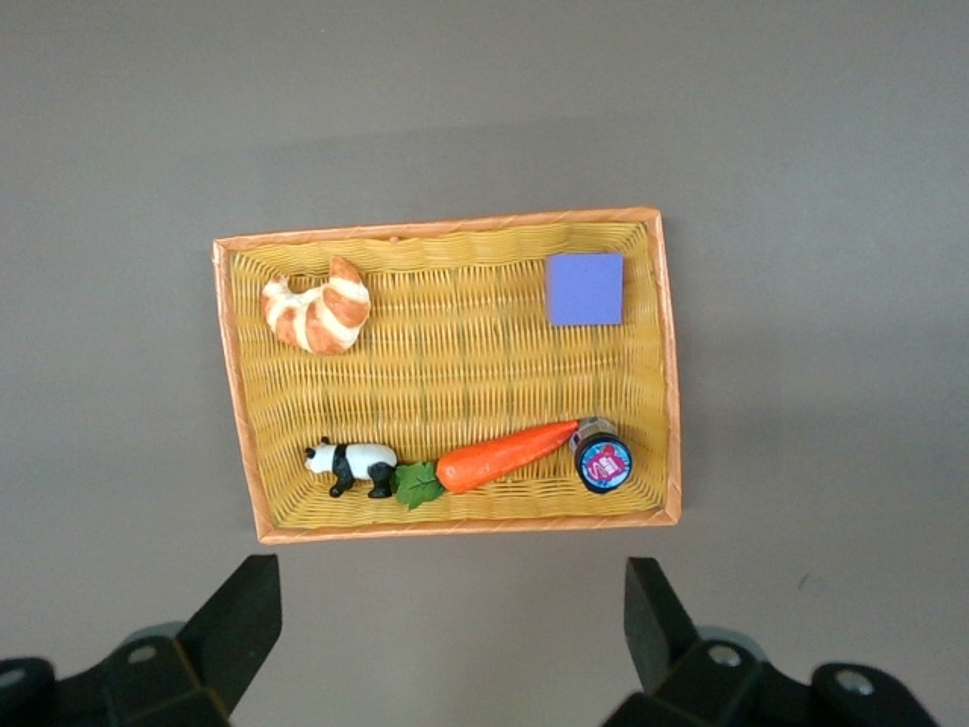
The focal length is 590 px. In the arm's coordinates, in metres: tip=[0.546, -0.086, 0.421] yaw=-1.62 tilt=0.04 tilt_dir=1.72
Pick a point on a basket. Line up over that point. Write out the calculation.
Basket: at (459, 362)
Going straight down, the gripper lands at: (494, 392)
Gap right in the image ≈ -0.035 m
Gap up in the image ≈ 0.030 m
Image right, in the arm's axes = (cos(yaw), sin(yaw)) = (cos(-1.62), sin(-1.62)) = (-0.049, -0.999)
Image up, in the arm's axes = (-sin(yaw), cos(yaw)) = (0.999, -0.049)
Move = gap right × image right + gap up × image up = -0.035 × (-0.049, -0.999) + 0.030 × (0.999, -0.049) = (0.032, 0.033) m
Goal = tip + move = (0.546, -0.086) + (0.032, 0.033) = (0.578, -0.053) m
Distance to move = √(0.032² + 0.033²) = 0.046 m
Lined up already (within 0.02 m)? 0.046 ≥ 0.02, so no
